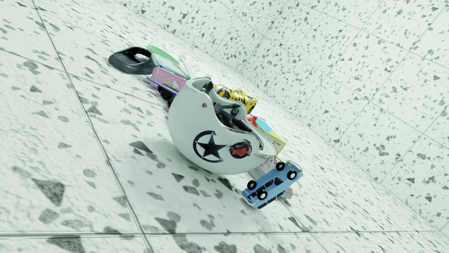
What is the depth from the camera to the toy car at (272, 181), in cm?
74.3
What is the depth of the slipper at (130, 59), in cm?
114.3
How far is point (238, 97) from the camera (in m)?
1.191
